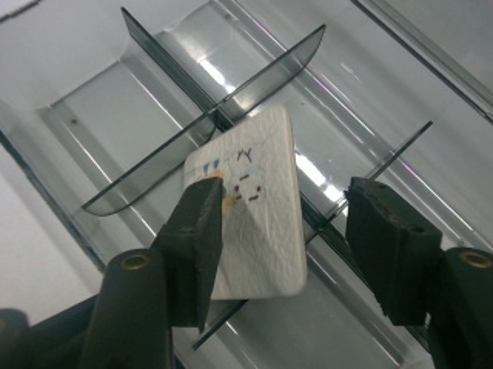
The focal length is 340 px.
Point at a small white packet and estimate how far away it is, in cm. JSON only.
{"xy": [254, 208], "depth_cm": 10.3}
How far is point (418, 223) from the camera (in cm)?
7.2
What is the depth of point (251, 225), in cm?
10.3
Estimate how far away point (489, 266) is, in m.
0.06
